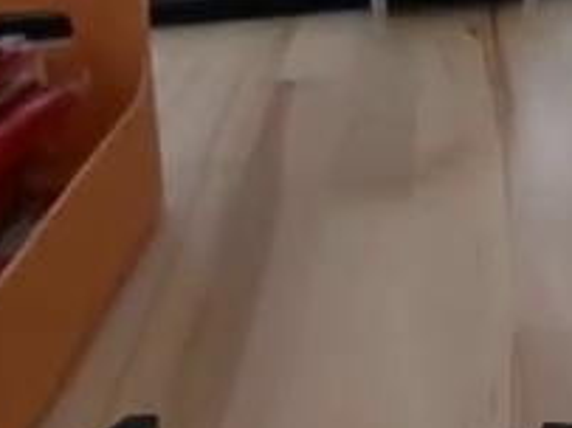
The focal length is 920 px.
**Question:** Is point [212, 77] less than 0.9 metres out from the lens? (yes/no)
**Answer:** yes

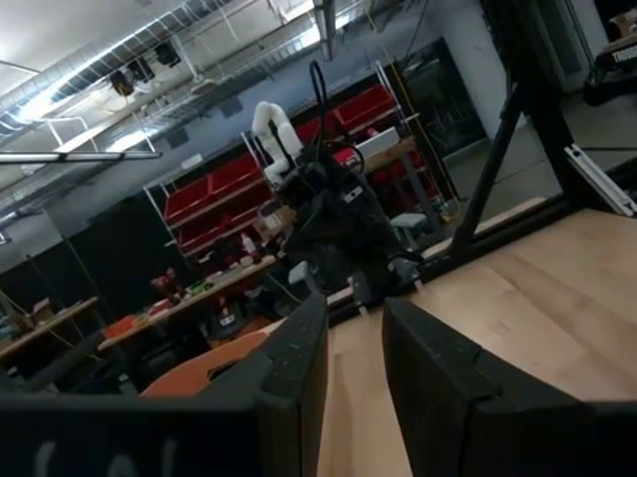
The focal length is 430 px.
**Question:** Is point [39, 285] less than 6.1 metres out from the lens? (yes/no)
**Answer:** yes

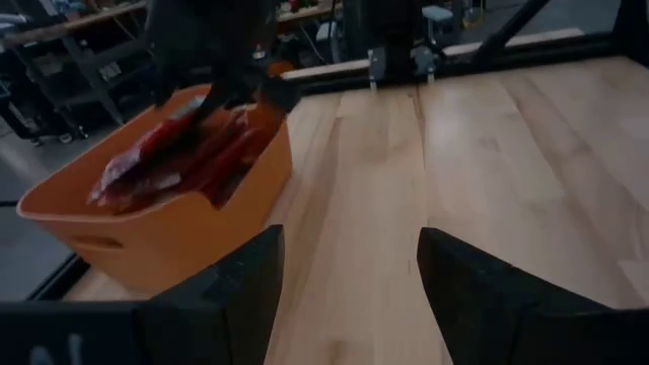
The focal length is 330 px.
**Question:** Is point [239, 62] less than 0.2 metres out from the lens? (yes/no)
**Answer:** no

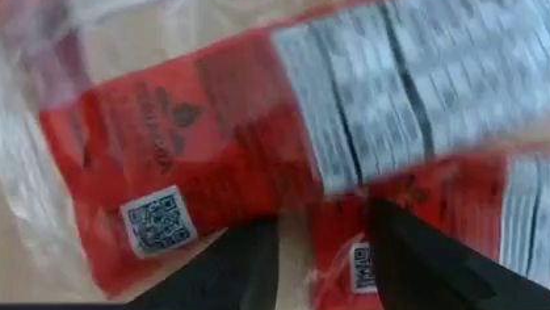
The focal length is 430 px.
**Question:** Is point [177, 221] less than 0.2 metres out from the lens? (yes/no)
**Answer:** yes

